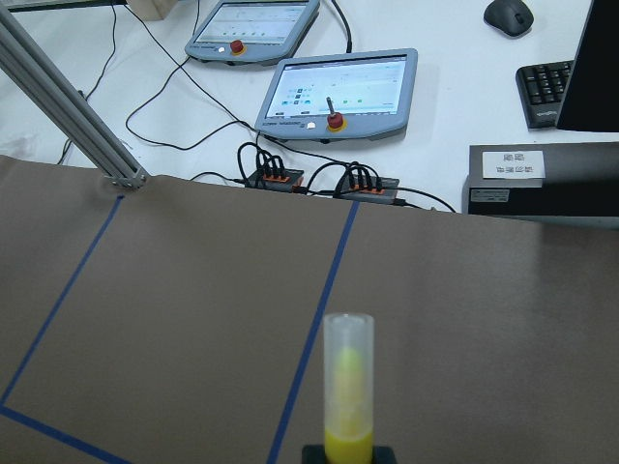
Operator: Depth estimate for the spot at pixel column 569, row 246, please.
Robot: The spot at pixel column 569, row 246 sits about 51.2cm away.
Operator: From where this photo was taken, how far away is the spot at pixel column 18, row 272?
Robot: Close to 72.5cm.
Operator: Let me know the depth of the spot at pixel column 195, row 241.
Robot: Its depth is about 66.2cm.
